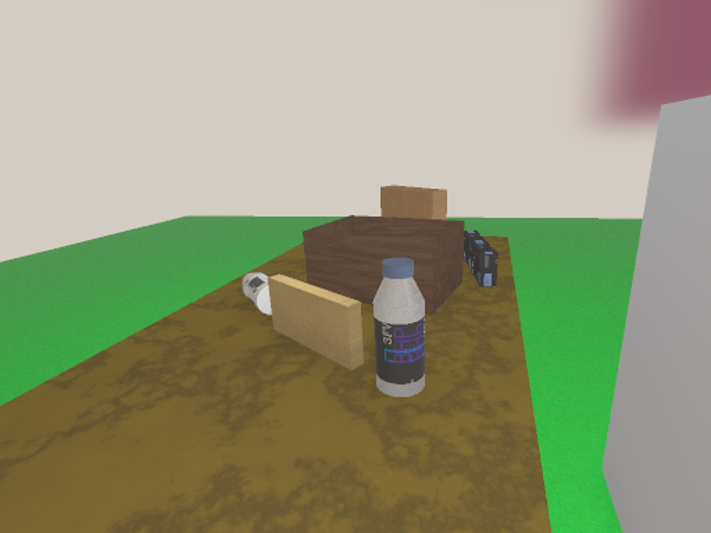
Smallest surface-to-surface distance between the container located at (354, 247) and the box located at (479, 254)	2.5 centimetres
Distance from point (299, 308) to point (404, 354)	16.8 centimetres
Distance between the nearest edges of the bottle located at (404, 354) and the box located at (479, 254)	29.8 centimetres
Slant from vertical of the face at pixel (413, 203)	0 deg
